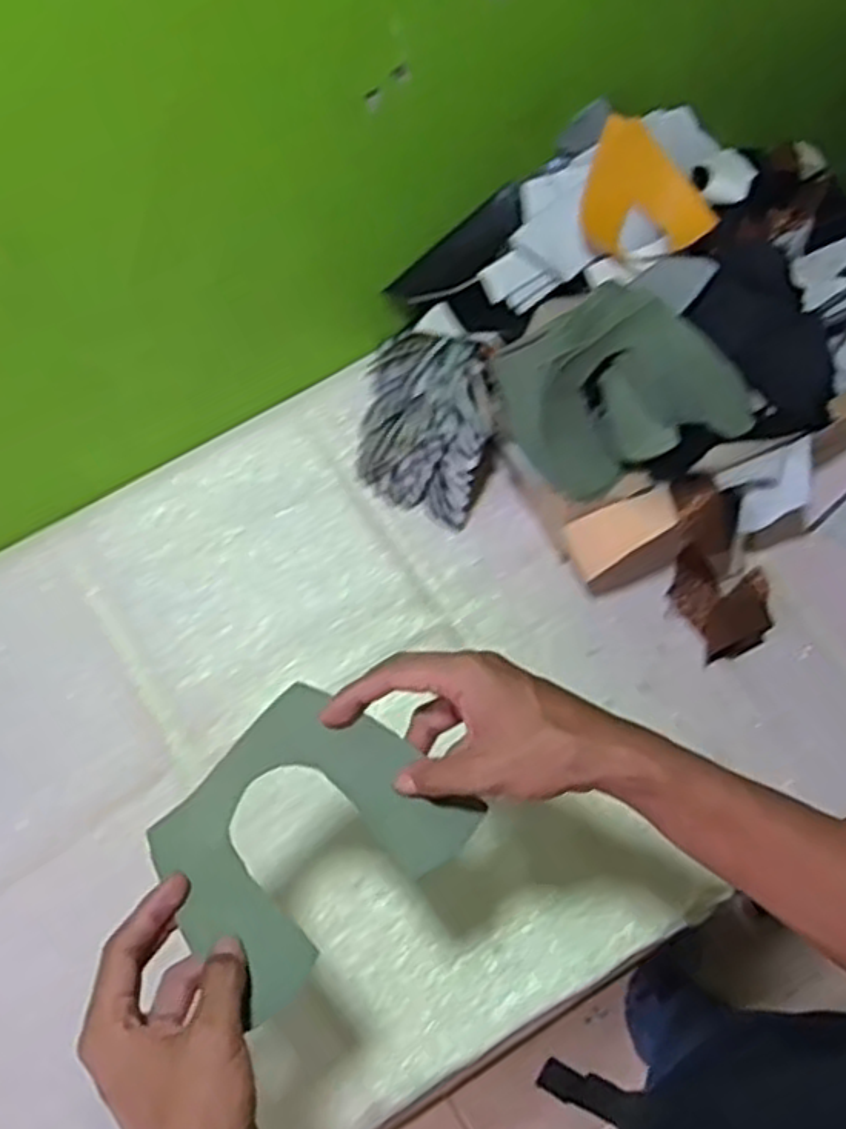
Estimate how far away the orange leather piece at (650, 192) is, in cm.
79.1
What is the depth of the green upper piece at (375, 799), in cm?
51.1
